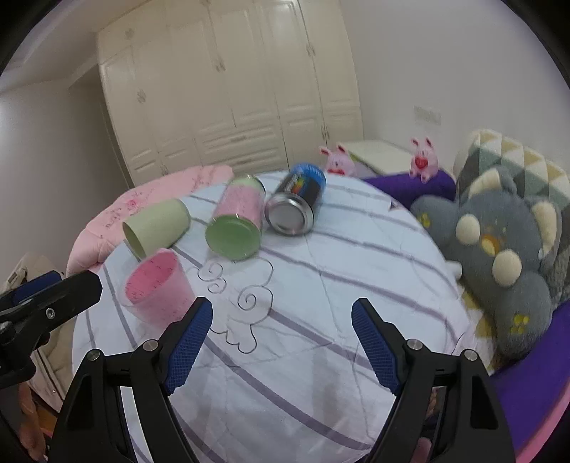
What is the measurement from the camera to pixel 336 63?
1.424 meters

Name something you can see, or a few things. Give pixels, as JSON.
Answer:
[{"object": "pink cup", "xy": [157, 289]}]

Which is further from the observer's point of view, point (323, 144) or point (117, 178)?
point (117, 178)

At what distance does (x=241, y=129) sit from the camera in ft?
5.697

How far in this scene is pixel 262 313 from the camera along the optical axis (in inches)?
7.71

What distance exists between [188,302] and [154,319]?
36mm

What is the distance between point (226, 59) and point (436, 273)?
6.771ft

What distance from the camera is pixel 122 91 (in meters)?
1.277

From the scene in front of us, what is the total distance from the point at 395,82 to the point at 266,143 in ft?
4.035

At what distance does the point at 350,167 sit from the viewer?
2.065 feet

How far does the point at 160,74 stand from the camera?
50.65 inches

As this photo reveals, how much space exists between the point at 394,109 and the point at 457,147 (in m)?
0.660

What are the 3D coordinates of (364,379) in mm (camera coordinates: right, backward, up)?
(59, -127, -97)

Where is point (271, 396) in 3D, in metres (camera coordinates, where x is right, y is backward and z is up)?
(-0.007, -0.131, -0.109)

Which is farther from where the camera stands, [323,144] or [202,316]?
[323,144]

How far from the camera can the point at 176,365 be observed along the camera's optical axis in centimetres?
6.8

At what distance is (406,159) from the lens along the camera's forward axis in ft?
3.682

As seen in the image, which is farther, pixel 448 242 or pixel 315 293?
pixel 448 242
